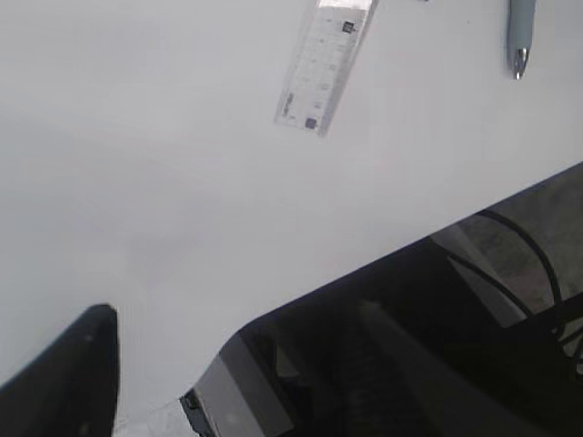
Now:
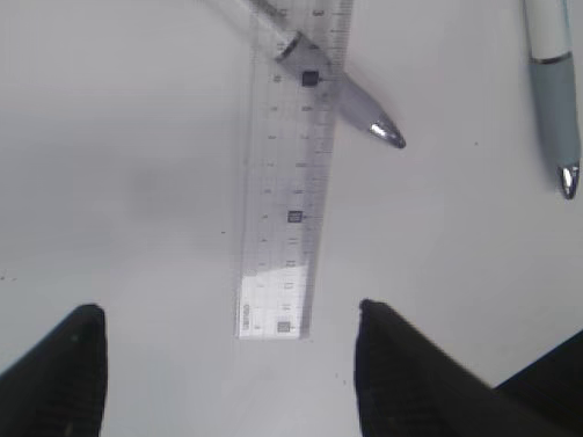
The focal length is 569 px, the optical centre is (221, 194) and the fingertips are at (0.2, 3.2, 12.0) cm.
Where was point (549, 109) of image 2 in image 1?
[519, 4]
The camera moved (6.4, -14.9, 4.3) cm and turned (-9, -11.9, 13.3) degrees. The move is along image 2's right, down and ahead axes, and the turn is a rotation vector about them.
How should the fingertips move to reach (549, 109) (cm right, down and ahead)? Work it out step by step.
Match in image 1: (519, 4)
Lens distortion: small
With the camera's turn undone = (519, 4) rotated by (9, 11.9, -13.3) degrees = (646, -236)
Parallax in y = -236 - 109 = -345 px
Pixels from centre = -236 - 194 = -430 px
Depth = (focal length * move down - pixels from centre * move ahead) / parallax = (569 * (-14.9) - (-430) * 4.3) / (-345) = (-8478.1 - (-1849)) / (-345) = -6629.1 / (-345) = 19.2 cm
Right of the camera = (x - centre x) * depth / focal length = (549 - 221) * 19.2 / 569 = 11.1 cm
Down from the camera = (y - centre y) * depth / focal length = (109 - 194) * 19.2 / 569 = -2.9 cm
From the fingertips = (right, down, depth) - fingertips = (11.1, -2.9, 19.2) - (0.2, 3.2, 12.0) = (10.9, -6.1, 7.2) cm
Between the fingers? no
